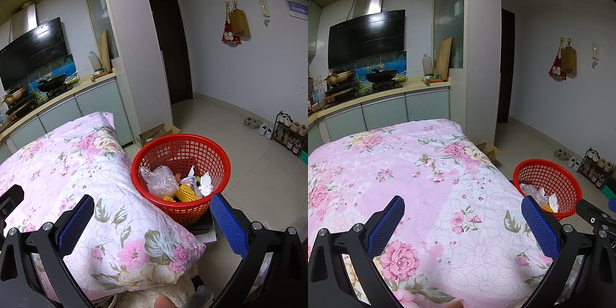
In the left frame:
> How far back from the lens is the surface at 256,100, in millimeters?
About 1391 mm.
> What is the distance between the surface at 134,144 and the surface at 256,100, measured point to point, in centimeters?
It's about 157.6 cm.
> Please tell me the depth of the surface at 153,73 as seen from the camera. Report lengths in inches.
I'd say 38.4 in.
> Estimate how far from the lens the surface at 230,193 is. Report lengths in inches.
About 35.7 in from the camera.
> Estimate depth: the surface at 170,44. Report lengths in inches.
It's 66.7 in away.
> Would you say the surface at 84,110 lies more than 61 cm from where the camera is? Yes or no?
Yes
